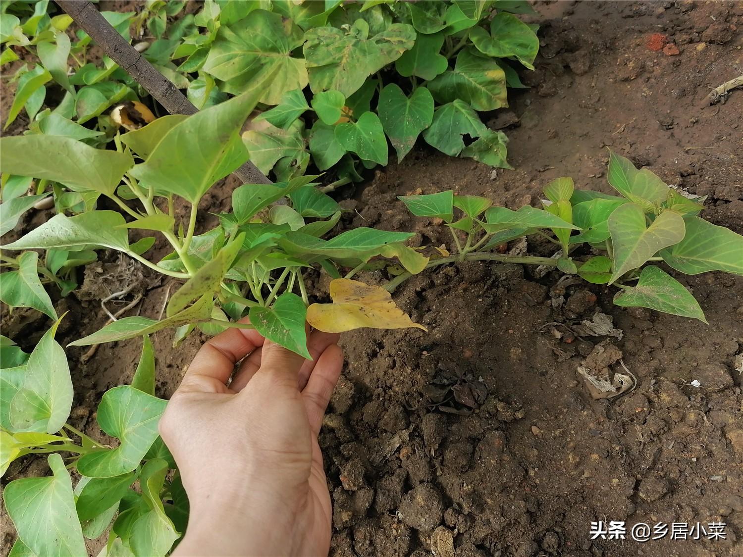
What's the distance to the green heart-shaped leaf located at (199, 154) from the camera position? Roughly 28.3 cm from the viewpoint.
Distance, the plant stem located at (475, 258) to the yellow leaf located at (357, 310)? I get 12.6 cm.
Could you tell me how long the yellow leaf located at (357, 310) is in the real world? 6.6 cm or so.
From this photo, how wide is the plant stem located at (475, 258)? About 0.5 cm, judging by the image.
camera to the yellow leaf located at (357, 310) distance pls I'd say 34.9 cm.
